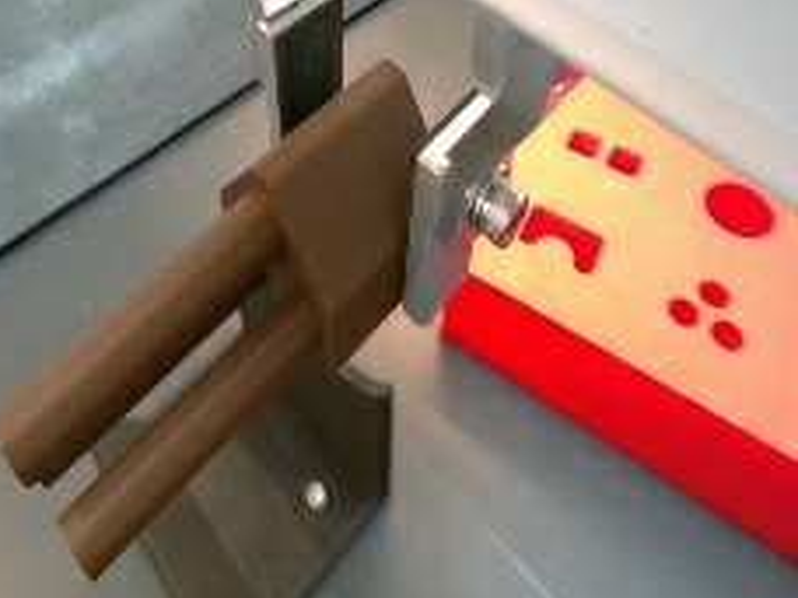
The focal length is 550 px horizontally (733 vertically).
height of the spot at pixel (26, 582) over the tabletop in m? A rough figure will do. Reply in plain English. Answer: Relative to the tabletop, the height of the spot at pixel (26, 582) is 0.00 m.
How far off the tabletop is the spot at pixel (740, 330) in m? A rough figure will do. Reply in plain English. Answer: The spot at pixel (740, 330) is 0.05 m above the tabletop.
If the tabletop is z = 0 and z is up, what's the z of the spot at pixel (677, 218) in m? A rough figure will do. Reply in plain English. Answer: The spot at pixel (677, 218) is 0.05 m above the tabletop.
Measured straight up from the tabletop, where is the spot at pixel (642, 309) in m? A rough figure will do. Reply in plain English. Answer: Relative to the tabletop, the height of the spot at pixel (642, 309) is 0.05 m.
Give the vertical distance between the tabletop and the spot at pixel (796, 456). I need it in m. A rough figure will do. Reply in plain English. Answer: Relative to the tabletop, the height of the spot at pixel (796, 456) is 0.05 m.
